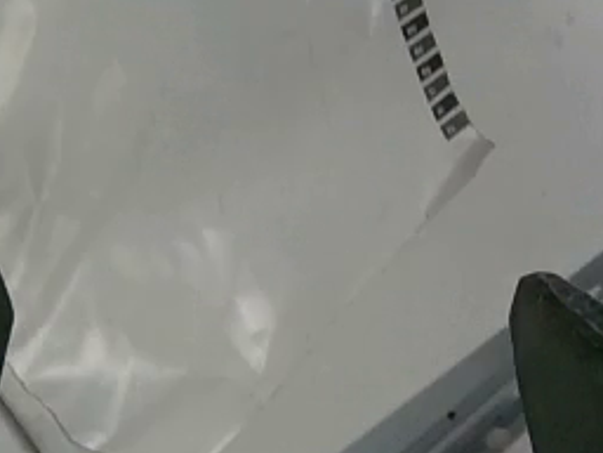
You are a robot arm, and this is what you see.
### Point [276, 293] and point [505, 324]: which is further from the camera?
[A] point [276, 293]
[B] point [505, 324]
B

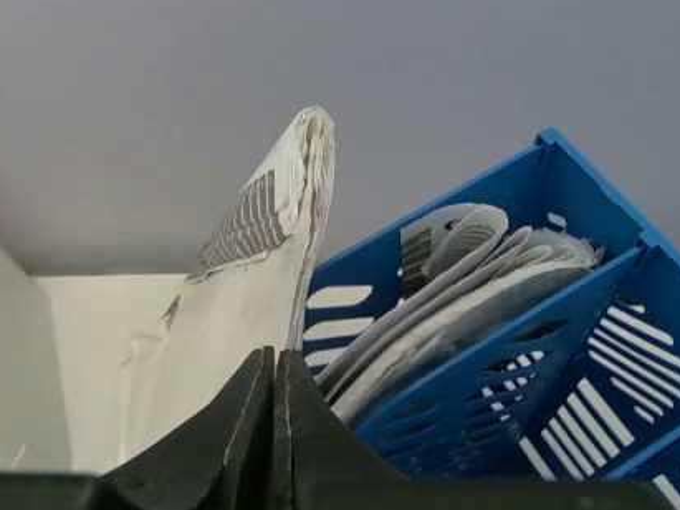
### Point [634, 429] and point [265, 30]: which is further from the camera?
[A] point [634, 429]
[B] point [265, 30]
B

